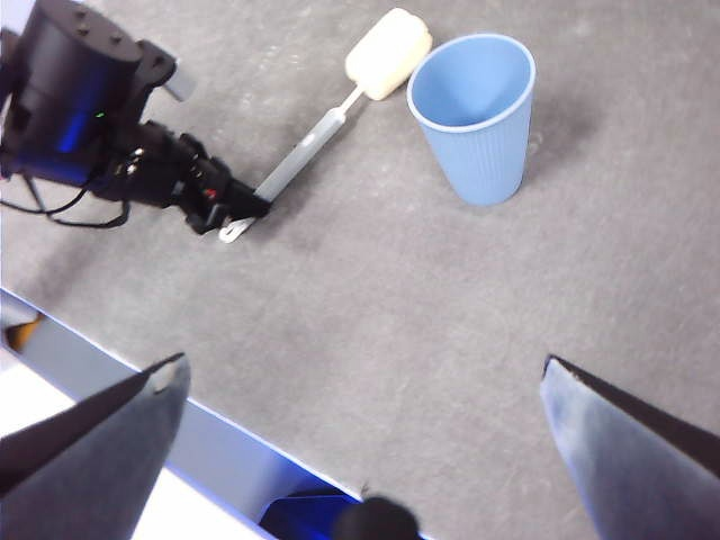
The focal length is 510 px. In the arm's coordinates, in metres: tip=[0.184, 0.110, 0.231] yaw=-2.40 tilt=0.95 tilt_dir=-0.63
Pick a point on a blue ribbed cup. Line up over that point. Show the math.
Blue ribbed cup: at (470, 89)
Spot straight below the gripper: (462, 492)
Offset right in the image ≈ 0.040 m
Offset up in the image ≈ 0.261 m
Image right, in the arm's axes = (cos(yaw), sin(yaw)) = (cos(-2.40), sin(-2.40)) = (-0.737, -0.675)
Image up, in the arm's axes = (-sin(yaw), cos(yaw)) = (0.675, -0.737)
Move = offset right × image right + offset up × image up = 0.040 × (-0.737, -0.675) + 0.261 × (0.675, -0.737) = (0.147, -0.219) m
Target = tip + move = (0.184, 0.110) + (0.147, -0.219) = (0.331, -0.109) m
Length of the move = √(0.147² + (-0.219)²) = 0.264 m
Lined up before the move (within 0.02 m)? 0.264 ≥ 0.02, so no
